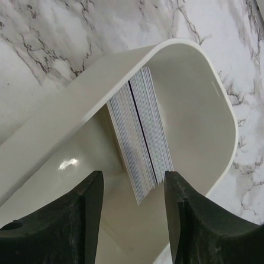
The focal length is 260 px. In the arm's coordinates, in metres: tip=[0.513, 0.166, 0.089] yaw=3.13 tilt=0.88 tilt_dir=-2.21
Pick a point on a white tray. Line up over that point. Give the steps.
White tray: pixel (71, 112)
Going straight down, the gripper lands at: (88, 153)
Gap right in the picture: about -0.031 m
Gap up in the picture: about 0.038 m
Picture right, in the arm's axes = (cos(yaw), sin(yaw)) = (cos(3.13), sin(3.13)) = (-1.000, 0.012)
Picture up, in the arm's axes = (-sin(yaw), cos(yaw)) = (-0.012, -1.000)
Move = gap right * picture right + gap up * picture up = -0.031 * (-1.000, 0.012) + 0.038 * (-0.012, -1.000) = (0.031, -0.038) m
Goal = tip + move = (0.513, 0.166) + (0.031, -0.038) = (0.544, 0.128) m
Length of the move = sqrt(0.031^2 + (-0.038)^2) = 0.049 m
Lined up before moving (within 0.02 m)? 0.049 >= 0.02, so no
